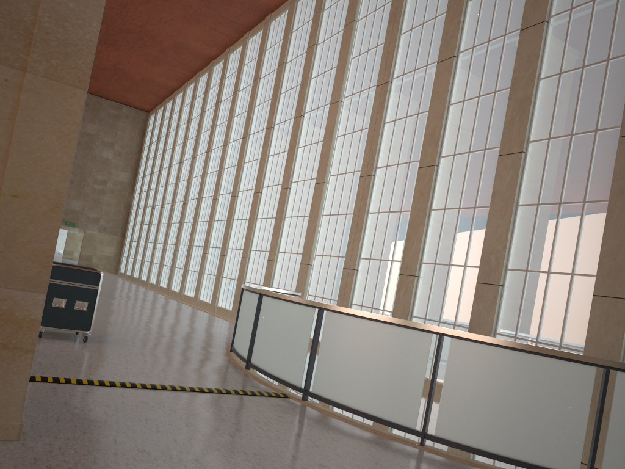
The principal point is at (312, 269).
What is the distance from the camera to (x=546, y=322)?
12.7m

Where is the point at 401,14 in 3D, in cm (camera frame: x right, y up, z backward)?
(329, 938, -1987)

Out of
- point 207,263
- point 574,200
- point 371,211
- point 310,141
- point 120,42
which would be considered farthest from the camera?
point 120,42

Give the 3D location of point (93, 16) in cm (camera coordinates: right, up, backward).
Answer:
(-219, 253, -541)

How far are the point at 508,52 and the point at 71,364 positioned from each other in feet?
45.0

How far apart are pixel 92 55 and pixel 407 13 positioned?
56.1ft

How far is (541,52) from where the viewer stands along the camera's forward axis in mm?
14071

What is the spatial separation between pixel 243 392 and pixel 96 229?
51771 millimetres

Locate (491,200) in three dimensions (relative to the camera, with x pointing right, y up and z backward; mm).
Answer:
(4826, 1873, -14601)

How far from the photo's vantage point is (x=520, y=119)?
14.2 meters

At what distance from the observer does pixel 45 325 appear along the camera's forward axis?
1093 centimetres

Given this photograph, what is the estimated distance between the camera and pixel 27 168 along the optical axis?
520cm

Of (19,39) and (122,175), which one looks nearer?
(19,39)

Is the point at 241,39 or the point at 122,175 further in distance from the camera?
the point at 122,175

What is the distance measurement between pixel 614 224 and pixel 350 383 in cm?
702

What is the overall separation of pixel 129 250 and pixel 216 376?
46.7 m

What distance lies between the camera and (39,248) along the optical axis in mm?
5292

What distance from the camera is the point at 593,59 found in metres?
12.8

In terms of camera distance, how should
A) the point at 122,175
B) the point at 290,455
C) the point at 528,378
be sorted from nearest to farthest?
the point at 290,455 < the point at 528,378 < the point at 122,175

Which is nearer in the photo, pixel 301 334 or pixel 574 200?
pixel 301 334

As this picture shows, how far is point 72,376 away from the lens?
826cm

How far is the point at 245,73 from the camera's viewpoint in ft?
111

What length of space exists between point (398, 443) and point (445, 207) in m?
9.87
